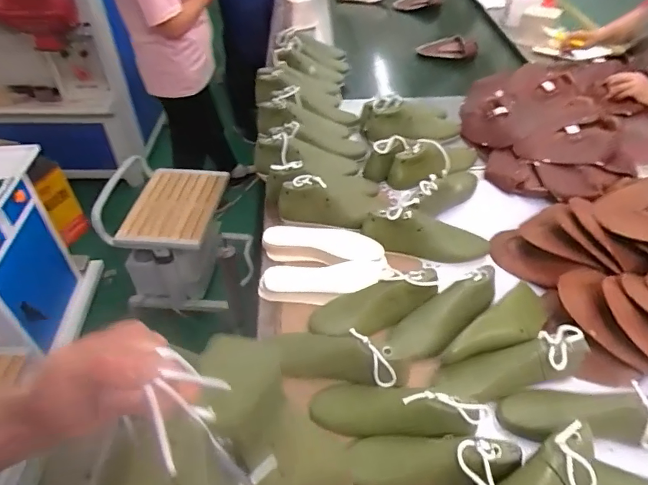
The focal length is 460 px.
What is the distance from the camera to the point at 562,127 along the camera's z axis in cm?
111.2

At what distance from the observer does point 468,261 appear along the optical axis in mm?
944

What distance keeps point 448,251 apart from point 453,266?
32 mm

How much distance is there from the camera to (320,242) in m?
0.931

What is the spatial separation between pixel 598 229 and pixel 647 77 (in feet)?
2.536

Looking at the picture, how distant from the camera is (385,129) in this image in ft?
4.097

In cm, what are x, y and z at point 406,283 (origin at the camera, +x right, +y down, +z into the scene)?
(14.6, 7.4, 81.5)

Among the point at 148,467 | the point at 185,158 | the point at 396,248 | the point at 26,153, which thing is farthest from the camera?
the point at 185,158

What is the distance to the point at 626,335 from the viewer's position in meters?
0.761

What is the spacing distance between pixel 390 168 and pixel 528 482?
699mm

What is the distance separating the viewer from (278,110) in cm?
122.2

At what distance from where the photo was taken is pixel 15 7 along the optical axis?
5.076 ft

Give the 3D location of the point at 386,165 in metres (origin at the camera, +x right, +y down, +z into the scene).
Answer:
(0.146, -0.181, 1.075)

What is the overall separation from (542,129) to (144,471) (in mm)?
1168

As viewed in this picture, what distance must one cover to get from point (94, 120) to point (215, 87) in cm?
79.4

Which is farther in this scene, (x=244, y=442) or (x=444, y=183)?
(x=444, y=183)

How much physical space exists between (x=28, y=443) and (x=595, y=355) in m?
0.838

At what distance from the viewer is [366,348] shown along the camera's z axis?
705 mm

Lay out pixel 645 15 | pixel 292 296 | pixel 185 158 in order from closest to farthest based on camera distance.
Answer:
1. pixel 292 296
2. pixel 645 15
3. pixel 185 158

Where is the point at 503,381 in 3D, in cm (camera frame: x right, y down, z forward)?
(28.8, 22.3, 73.8)

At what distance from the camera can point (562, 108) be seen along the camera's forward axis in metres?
1.195

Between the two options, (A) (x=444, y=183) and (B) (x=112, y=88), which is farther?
(B) (x=112, y=88)

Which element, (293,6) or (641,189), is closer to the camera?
(641,189)
